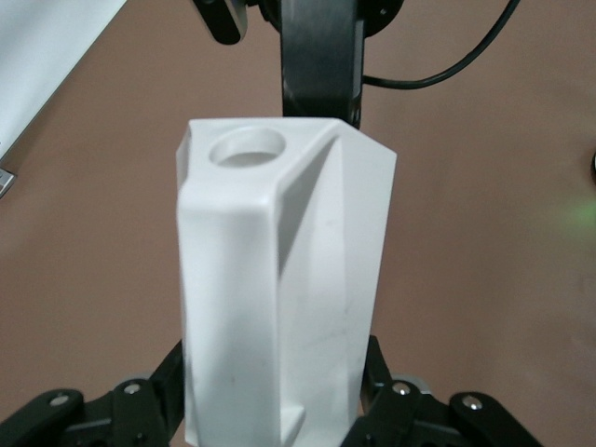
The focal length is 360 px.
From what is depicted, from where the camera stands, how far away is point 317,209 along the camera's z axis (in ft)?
0.357

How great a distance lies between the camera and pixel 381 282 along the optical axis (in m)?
0.580

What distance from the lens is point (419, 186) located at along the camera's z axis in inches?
24.79

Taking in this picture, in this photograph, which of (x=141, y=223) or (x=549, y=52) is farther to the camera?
(x=549, y=52)

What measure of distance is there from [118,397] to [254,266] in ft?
0.209

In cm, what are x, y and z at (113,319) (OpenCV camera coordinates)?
(-27.7, 13.6, 52.8)

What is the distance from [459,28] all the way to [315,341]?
0.812 m

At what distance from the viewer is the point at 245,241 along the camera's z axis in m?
0.087

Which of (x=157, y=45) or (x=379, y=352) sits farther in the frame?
(x=157, y=45)

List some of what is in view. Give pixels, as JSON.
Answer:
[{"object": "cup", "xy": [278, 279]}]

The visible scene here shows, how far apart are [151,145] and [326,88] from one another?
50.7 centimetres

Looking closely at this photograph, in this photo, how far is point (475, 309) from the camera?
583 mm

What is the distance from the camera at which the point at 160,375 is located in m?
0.123

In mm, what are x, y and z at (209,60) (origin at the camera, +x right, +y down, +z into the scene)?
(-167, -305, 654)

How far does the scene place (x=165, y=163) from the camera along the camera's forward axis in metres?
0.597

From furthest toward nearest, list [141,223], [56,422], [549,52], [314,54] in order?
[549,52], [141,223], [314,54], [56,422]

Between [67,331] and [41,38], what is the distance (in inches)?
19.99

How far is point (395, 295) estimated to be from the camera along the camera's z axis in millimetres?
577
